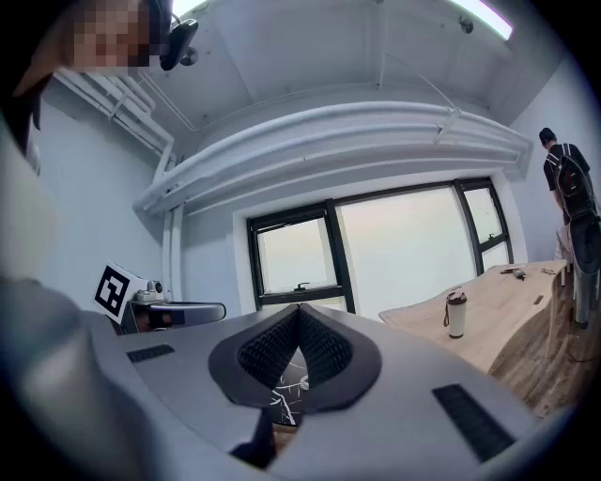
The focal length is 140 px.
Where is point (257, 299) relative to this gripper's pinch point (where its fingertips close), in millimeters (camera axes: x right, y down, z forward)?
(-438, 582, 1251)

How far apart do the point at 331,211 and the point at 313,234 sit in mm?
296

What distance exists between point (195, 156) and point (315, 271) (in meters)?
1.427

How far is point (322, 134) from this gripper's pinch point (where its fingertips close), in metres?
1.092

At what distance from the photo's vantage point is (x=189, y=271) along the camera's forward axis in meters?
1.287

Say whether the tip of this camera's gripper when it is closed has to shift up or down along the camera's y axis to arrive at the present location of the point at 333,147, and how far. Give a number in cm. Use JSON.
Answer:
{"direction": "up", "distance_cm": 70.9}

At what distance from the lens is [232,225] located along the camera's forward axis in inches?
49.74

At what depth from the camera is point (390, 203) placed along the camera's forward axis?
1.355m

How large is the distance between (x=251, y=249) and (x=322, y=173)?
104.7 cm

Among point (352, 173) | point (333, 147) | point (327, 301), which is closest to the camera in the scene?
point (333, 147)

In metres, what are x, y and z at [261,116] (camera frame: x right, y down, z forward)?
(-0.436, -1.329, 1.259)

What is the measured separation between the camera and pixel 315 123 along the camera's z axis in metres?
0.719

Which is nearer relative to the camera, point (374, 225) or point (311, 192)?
point (311, 192)

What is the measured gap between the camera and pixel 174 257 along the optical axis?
1.125 metres

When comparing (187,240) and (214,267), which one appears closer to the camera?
(214,267)

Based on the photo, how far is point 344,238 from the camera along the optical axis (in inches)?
53.66

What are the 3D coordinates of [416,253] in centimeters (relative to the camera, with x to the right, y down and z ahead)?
(117.4, 16.1, 120.9)

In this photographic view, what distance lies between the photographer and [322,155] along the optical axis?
3.554 ft

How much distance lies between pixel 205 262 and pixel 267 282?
67.4 cm

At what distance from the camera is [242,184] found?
1287 millimetres

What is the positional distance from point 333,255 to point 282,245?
0.547 metres

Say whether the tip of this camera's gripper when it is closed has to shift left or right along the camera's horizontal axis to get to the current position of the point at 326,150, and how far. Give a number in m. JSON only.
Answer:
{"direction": "right", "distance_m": 0.194}

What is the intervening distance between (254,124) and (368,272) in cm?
193.6

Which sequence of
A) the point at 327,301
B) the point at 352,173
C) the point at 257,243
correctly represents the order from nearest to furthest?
1. the point at 352,173
2. the point at 327,301
3. the point at 257,243

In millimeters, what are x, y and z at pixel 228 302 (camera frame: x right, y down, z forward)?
(-650, 581, 1130)

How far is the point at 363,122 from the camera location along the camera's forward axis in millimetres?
761

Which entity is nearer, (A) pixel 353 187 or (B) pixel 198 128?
(A) pixel 353 187
